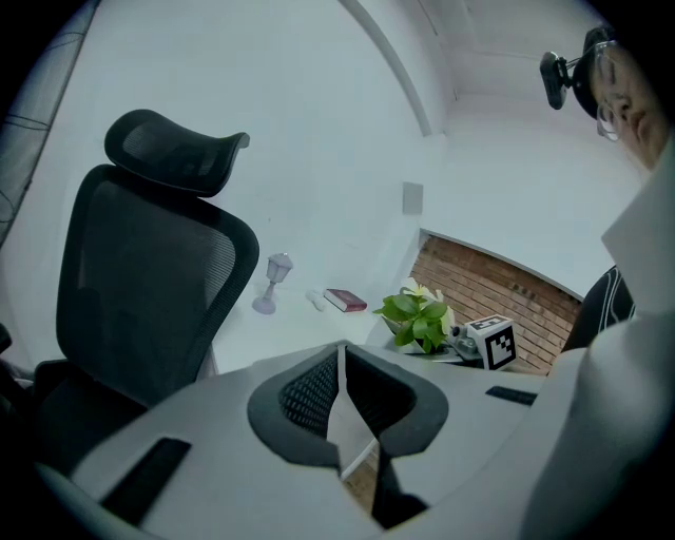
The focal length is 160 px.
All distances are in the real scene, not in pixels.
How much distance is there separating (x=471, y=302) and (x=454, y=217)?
22.63 inches

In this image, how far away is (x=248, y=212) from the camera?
45.8cm

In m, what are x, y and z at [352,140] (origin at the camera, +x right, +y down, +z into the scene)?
(0.063, -0.556, 0.581)

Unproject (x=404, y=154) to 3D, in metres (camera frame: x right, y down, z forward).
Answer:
(0.418, -0.721, 0.836)

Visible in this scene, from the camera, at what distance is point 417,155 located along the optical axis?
91.6 cm

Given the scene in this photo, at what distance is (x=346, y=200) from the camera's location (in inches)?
27.61

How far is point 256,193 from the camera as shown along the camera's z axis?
0.450 m

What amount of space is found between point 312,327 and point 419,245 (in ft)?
3.286

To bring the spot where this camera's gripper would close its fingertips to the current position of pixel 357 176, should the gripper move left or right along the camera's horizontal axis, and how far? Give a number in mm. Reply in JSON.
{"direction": "right", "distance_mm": 79}

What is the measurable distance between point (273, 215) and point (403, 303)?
506 mm

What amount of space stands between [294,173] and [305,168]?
0.047 meters

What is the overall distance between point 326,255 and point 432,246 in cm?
85.1

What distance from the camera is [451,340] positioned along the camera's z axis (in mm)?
219

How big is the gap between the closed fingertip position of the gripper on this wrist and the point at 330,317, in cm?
54.3

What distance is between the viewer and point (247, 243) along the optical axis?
250 mm

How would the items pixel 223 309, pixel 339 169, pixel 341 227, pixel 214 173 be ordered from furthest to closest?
pixel 341 227, pixel 339 169, pixel 223 309, pixel 214 173

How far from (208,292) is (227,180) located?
7.45 inches

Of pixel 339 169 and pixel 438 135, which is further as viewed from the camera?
pixel 438 135

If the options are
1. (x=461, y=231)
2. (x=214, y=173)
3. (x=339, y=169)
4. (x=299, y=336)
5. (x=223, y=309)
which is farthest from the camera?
(x=461, y=231)

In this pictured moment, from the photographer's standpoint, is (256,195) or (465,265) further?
(465,265)

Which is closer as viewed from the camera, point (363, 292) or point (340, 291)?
point (340, 291)

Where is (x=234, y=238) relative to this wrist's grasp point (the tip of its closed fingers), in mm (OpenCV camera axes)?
(-189, -105, 137)

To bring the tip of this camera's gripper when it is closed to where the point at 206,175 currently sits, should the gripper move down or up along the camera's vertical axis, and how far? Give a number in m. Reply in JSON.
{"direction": "up", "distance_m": 0.194}

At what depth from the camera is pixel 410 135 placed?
0.807 meters

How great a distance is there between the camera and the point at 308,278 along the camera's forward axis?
73.6cm

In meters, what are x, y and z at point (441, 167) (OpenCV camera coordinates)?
(0.803, -0.790, 0.987)

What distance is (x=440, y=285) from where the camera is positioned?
101.3cm
